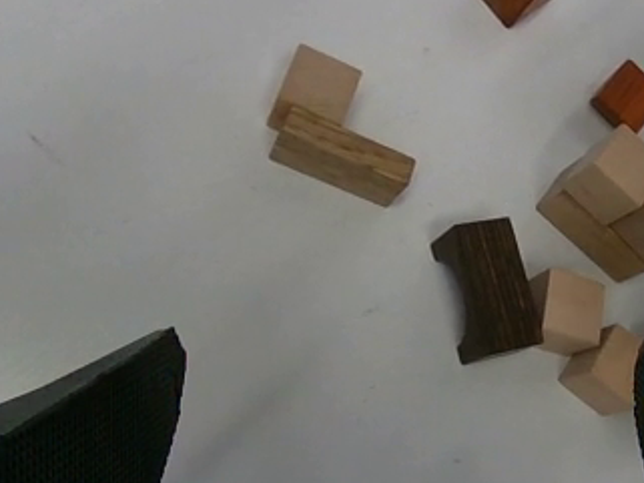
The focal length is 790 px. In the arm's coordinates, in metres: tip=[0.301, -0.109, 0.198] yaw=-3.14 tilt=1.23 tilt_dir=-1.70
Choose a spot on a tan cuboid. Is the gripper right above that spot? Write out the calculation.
Tan cuboid: at (342, 155)
Spot straight below the gripper: (259, 440)
Offset right in the image ≈ 0.020 m
Offset up in the image ≈ 0.119 m
Image right, in the arm's axes = (cos(yaw), sin(yaw)) = (cos(-3.14), sin(-3.14)) = (-1.000, -0.002)
Image up, in the arm's axes = (-sin(yaw), cos(yaw)) = (0.002, -1.000)
Move = offset right × image right + offset up × image up = 0.020 × (-1.000, -0.002) + 0.119 × (0.002, -1.000) = (-0.020, -0.119) m
Goal = tip + move = (0.301, -0.109) + (-0.020, -0.119) = (0.281, -0.228) m
Distance to move = √((-0.020)² + (-0.119)²) = 0.121 m
Lined up (within 0.02 m)? 0.121 ≥ 0.02, so no
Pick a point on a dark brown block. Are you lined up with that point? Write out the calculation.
Dark brown block: at (486, 289)
Spot straight below the gripper: (259, 440)
Offset right in the image ≈ 0.089 m
Offset up in the image ≈ 0.068 m
Image right, in the arm's axes = (cos(yaw), sin(yaw)) = (cos(-3.14), sin(-3.14)) = (-1.000, -0.002)
Image up, in the arm's axes = (-sin(yaw), cos(yaw)) = (0.002, -1.000)
Move = offset right × image right + offset up × image up = 0.089 × (-1.000, -0.002) + 0.068 × (0.002, -1.000) = (-0.089, -0.068) m
Goal = tip + move = (0.301, -0.109) + (-0.089, -0.068) = (0.212, -0.177) m
Distance to move = √((-0.089)² + (-0.068)²) = 0.112 m
Lined up (within 0.02 m)? 0.112 ≥ 0.02, so no
